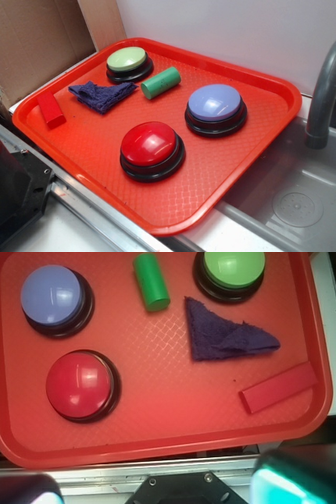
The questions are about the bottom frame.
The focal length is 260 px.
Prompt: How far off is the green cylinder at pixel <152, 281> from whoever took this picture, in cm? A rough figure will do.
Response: 30 cm

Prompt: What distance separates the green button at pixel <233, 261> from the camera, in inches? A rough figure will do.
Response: 12 in

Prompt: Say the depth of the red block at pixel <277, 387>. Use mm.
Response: 302 mm

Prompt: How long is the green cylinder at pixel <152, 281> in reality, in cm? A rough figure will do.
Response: 7 cm

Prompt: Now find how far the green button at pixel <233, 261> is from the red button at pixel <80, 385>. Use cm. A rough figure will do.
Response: 23 cm

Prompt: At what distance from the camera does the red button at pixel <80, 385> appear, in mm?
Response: 278 mm

